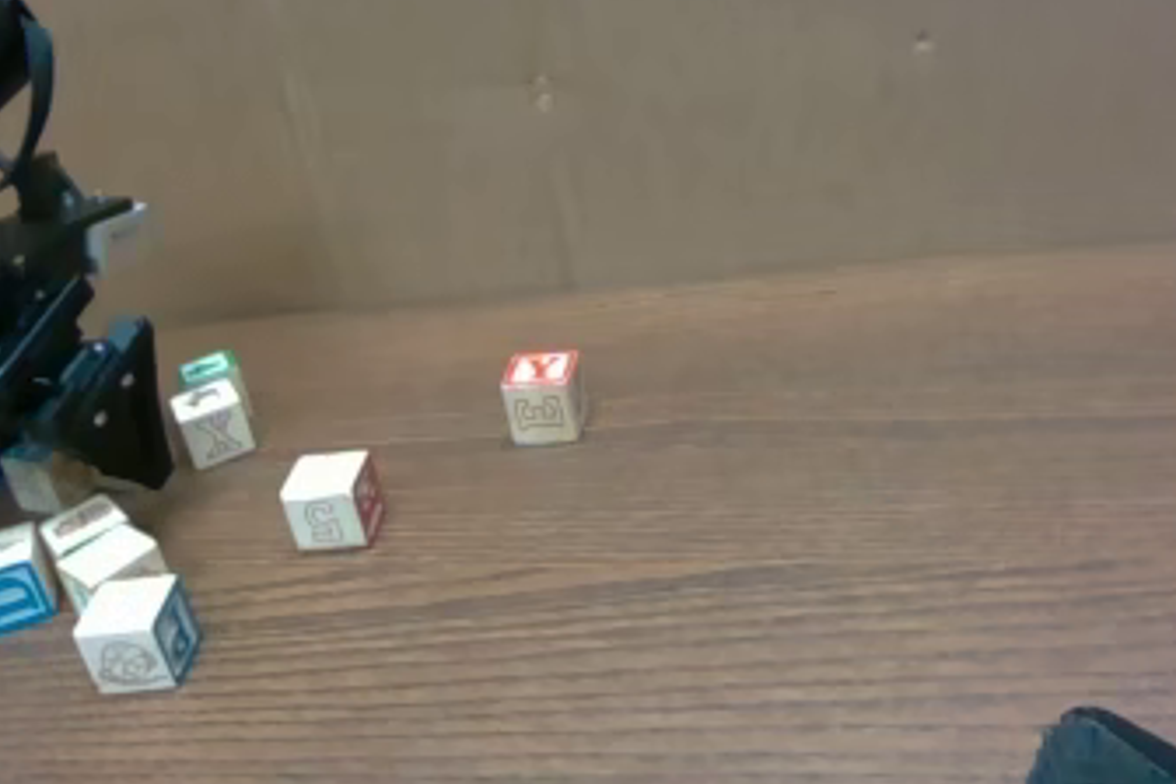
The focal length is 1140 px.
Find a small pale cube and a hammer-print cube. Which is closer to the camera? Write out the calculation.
Small pale cube: at (138, 635), depth ≈ 39.4 cm
Hammer-print cube: at (5, 593), depth ≈ 45.2 cm
Comparison: 39.4 < 45.2
Answer: small pale cube
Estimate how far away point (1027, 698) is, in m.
0.322
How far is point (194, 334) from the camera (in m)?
0.718
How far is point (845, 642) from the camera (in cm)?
35.7
